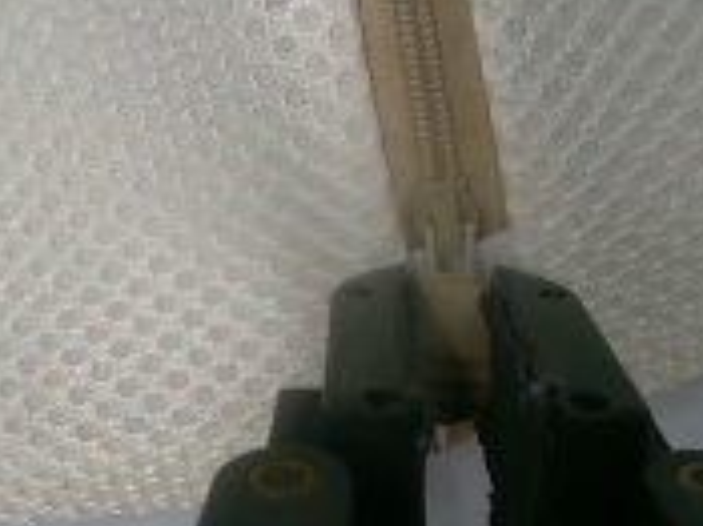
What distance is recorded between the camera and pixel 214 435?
0.390 ft

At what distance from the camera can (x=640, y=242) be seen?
0.125m

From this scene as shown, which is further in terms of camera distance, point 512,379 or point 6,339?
point 6,339

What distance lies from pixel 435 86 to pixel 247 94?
31 mm

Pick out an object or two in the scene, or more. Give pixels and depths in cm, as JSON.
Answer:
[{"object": "beige slider", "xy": [443, 238], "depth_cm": 10.2}, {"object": "zipper", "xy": [423, 46], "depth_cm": 10.2}]

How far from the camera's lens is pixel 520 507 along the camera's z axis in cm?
7.9

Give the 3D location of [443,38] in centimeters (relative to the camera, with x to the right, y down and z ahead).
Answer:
(1.1, -2.6, 10.1)

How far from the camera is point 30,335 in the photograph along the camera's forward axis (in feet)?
0.417

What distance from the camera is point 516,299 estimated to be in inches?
3.66

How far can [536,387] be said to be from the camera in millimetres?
77

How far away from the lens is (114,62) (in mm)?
123

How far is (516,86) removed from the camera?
4.02 inches

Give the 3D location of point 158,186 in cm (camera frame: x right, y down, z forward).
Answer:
(-2.7, -1.1, 12.4)

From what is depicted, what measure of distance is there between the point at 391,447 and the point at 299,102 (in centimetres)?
5.7

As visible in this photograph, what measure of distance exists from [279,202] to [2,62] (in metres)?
0.044

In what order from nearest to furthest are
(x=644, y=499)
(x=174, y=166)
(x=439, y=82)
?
(x=644, y=499) < (x=439, y=82) < (x=174, y=166)

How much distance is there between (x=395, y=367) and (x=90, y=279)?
0.198 ft

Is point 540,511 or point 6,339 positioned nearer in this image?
point 540,511
